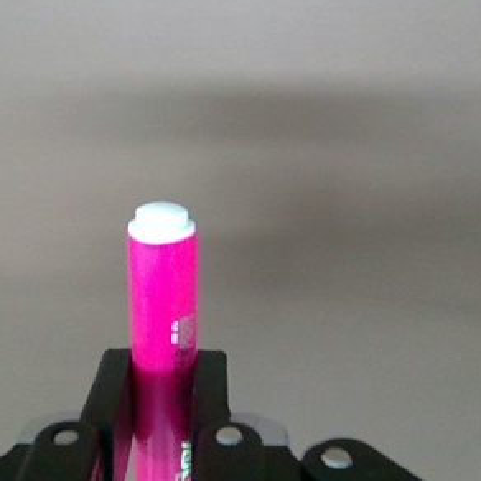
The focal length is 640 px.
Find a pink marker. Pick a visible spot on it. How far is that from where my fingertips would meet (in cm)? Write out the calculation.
Where the fingertips would meet: at (162, 388), depth ≈ 16.4 cm
Pink marker: at (162, 238), depth ≈ 13.9 cm
Forward = object depth - fingertip depth = 13.9 - 16.4 = -2.5 cm
Right of the fingertips ≈ 0.1 cm
Down from the fingertips ≈ -4.2 cm
Straight-line distance = √(forward² + right² + down²) = √((-2.5)² + 0.1² + (-4.2)²) = 4.9 cm
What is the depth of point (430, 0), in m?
0.316
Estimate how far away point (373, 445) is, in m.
0.383
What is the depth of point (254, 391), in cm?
38.0
